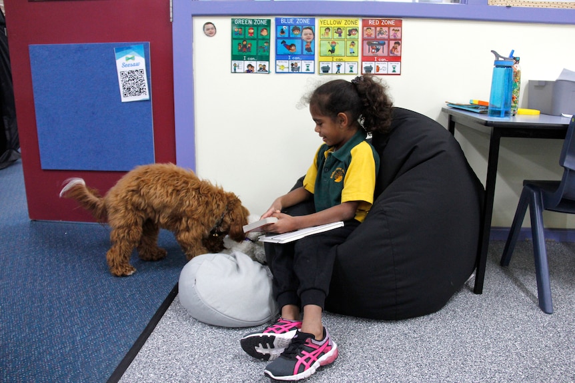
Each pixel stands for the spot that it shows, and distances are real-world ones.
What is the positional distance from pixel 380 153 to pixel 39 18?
2.08m

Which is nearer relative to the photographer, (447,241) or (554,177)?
(447,241)

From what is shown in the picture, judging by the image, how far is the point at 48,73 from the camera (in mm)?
2584

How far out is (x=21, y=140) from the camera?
271 cm

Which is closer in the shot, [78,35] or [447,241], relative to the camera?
[447,241]

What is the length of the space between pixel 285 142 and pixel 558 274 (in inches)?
59.7

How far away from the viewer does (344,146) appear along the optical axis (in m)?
1.82

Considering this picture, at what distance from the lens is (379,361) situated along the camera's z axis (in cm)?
147

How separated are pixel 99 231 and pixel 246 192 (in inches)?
36.7

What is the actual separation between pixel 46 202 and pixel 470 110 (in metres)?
2.52

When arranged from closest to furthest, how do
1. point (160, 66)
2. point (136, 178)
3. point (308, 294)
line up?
1. point (308, 294)
2. point (136, 178)
3. point (160, 66)

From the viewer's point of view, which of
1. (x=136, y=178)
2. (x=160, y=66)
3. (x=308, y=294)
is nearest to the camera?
(x=308, y=294)

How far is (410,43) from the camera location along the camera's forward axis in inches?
92.5

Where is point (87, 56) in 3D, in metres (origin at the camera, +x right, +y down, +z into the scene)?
(-1.14, -0.77, 2.53)

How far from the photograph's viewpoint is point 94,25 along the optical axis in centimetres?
250

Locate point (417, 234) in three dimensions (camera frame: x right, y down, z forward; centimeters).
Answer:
(48, 16, 165)

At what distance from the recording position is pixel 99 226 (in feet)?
9.06

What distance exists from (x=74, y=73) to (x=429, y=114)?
6.65 feet

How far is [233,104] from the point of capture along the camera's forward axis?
2.47m

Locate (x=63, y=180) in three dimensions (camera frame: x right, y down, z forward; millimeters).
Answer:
(-1382, -66, 2736)

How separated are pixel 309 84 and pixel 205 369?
5.09 feet

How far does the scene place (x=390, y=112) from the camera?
1.88 meters

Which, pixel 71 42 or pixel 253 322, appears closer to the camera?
pixel 253 322
